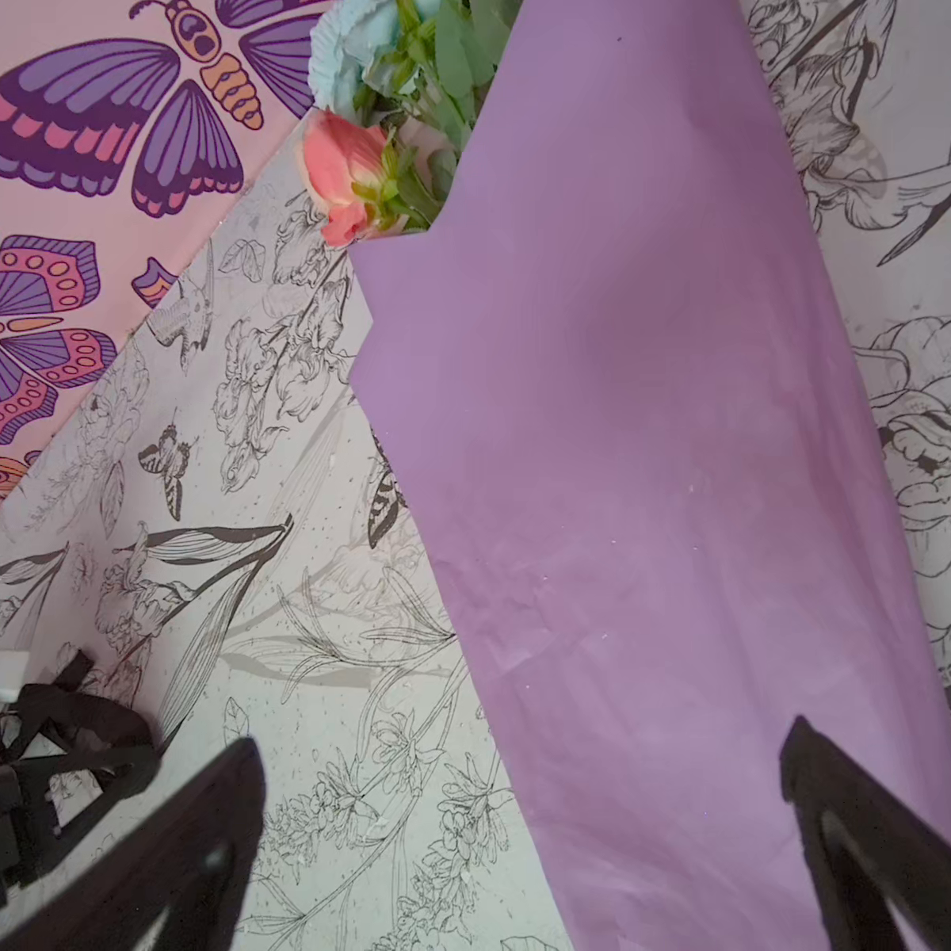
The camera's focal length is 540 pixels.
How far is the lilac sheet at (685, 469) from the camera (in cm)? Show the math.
Physical size ≈ 20.0 cm
Opposite edges: (428, 549), (868, 413)
Apparent size = sqrt((868 - 428)^2 + (549 - 413)^2) = 461 px
Depth = focal length * physical size / apparent size = 540 * 20.0 / 461 = 23.4 cm
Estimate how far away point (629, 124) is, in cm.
22.3
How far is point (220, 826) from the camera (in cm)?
8.1
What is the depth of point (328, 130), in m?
0.322
